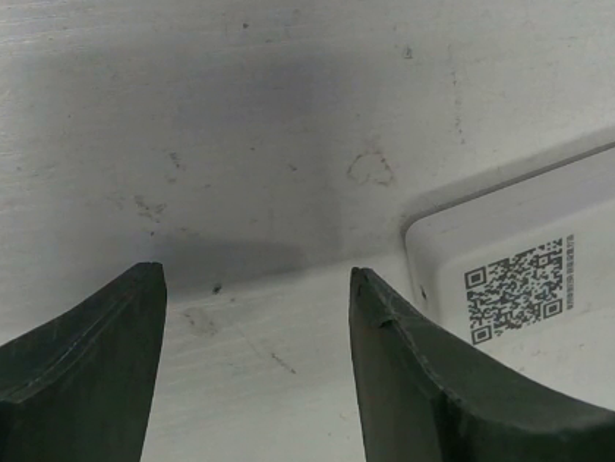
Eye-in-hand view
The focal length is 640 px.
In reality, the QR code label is 27 mm wide.
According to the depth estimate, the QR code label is 155 mm from the camera.
